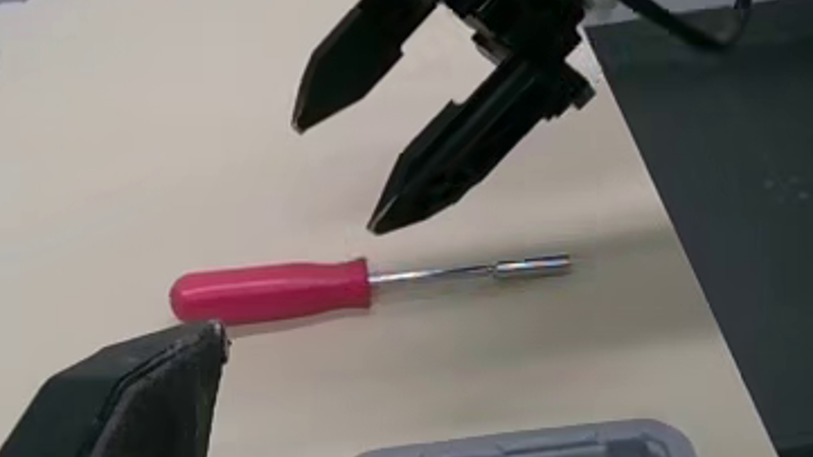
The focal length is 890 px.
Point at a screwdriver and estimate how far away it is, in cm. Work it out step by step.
Location: (300, 289)
Opposite edges: (172, 303), (571, 264)
Size in the image = √((571 - 172)² + (303 - 264)²) = 401 px
True size ≈ 17.0 cm
Distance from the camera = focal length × true size / size in the image = 890 × 17.0 / 401 = 37.7 cm
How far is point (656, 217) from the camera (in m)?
0.409
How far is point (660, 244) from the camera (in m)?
0.394
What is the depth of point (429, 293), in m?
0.384
